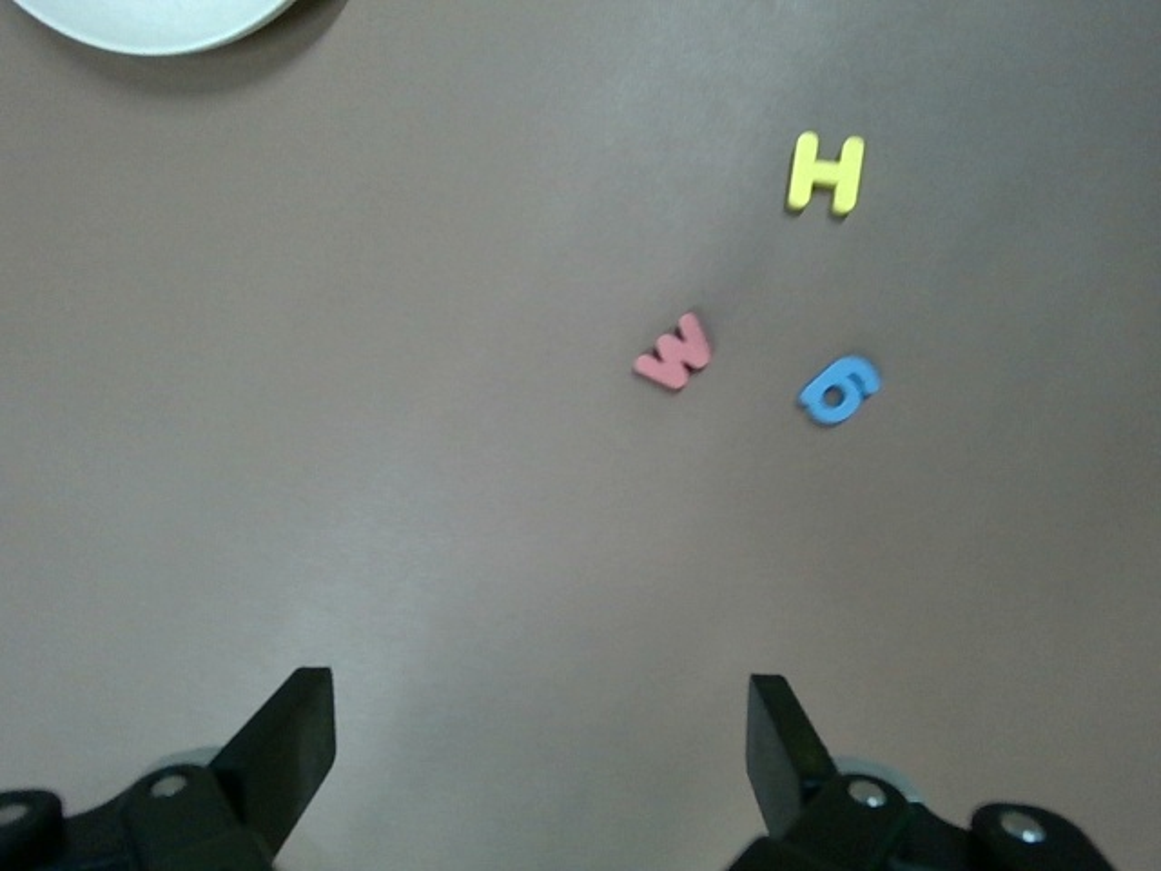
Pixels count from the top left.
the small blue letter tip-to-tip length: 3.5 cm
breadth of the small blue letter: 2.3 cm
